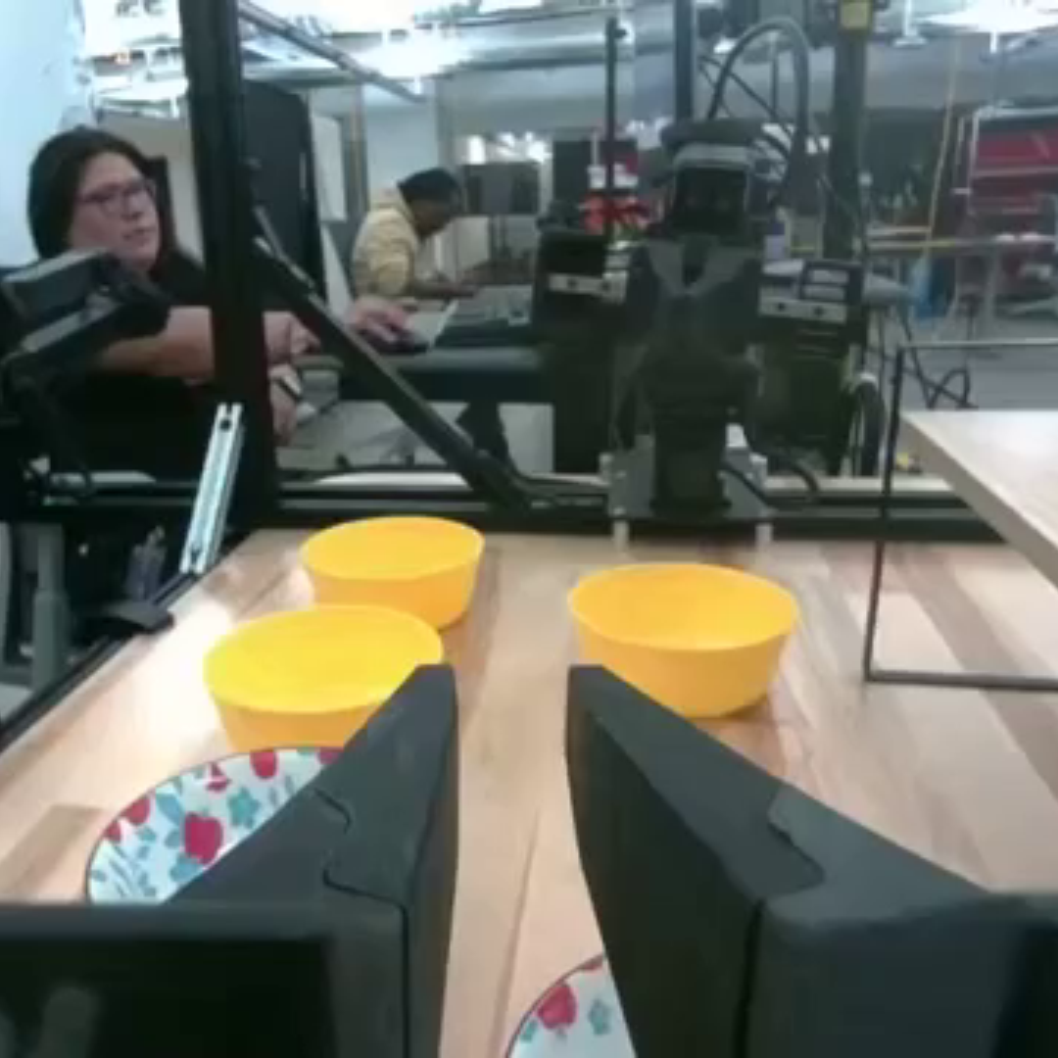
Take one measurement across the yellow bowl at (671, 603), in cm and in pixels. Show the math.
True size ≈ 9.9 cm
Opposite edges: (580, 640), (783, 640)
Size in the image = 783 - 580 = 203 px
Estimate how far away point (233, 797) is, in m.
0.37
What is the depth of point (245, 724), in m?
0.44
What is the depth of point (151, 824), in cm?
34.6
